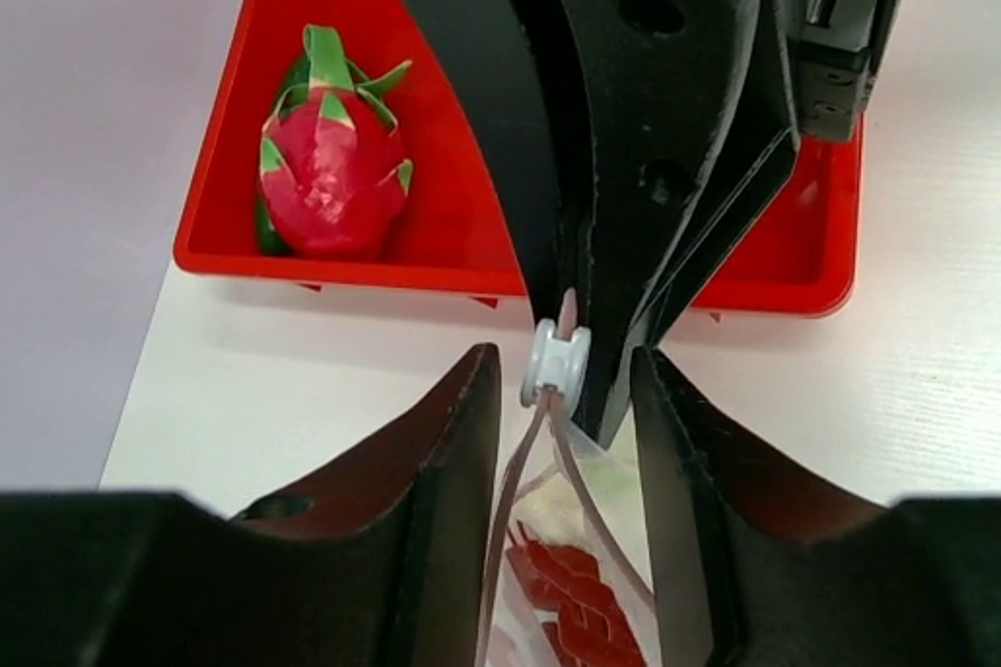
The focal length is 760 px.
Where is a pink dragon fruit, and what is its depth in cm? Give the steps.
Position in the image: (335, 168)
Opposite edges: (262, 139), (403, 144)
Span in pixels = √((403 − 262)² + (144 − 139)²) = 141 px
Real span ≈ 8.8 cm
Depth = focal length × real span ÷ span in pixels = 760 × 8.8 ÷ 141 = 47.4 cm
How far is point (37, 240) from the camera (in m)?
0.518
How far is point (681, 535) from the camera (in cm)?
9.7
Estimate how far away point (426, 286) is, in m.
0.432
